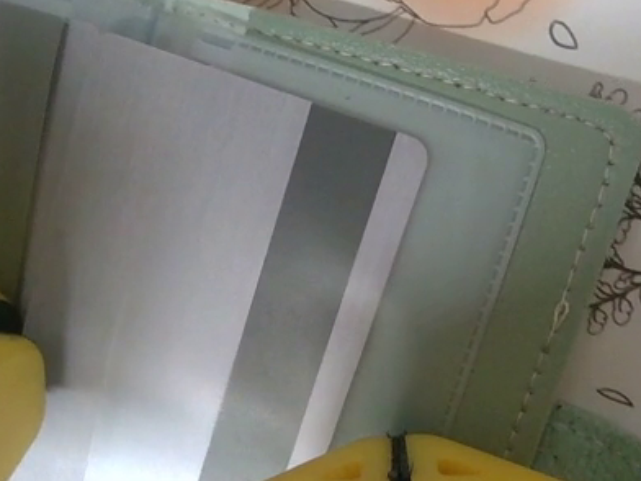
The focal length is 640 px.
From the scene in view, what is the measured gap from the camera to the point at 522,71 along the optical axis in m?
0.086

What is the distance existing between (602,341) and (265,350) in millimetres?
49

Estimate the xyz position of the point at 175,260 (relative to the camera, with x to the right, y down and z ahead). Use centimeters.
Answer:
(-2.2, 0.3, 10.3)

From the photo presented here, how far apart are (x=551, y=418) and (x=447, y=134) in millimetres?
43

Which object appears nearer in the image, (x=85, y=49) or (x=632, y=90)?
(x=632, y=90)

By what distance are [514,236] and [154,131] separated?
5.7cm

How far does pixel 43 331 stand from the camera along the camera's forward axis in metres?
0.115

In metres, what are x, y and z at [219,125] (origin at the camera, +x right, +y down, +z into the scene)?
(-0.015, -0.017, 0.098)

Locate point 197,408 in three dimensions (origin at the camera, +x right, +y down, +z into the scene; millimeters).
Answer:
(-19, 27, 105)

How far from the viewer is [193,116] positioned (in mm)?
100

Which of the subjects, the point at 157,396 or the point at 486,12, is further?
the point at 157,396

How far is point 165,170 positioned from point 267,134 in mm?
18

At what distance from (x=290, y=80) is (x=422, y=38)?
2.0 cm

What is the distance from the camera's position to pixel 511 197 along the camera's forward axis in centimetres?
8.5

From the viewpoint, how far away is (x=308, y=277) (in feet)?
0.313

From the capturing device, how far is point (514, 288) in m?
0.086

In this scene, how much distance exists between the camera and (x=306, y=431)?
99 mm

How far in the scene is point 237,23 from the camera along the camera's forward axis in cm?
9.8

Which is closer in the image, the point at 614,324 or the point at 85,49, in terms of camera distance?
the point at 614,324

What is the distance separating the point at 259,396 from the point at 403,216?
36 mm

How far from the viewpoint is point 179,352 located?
10.5 cm
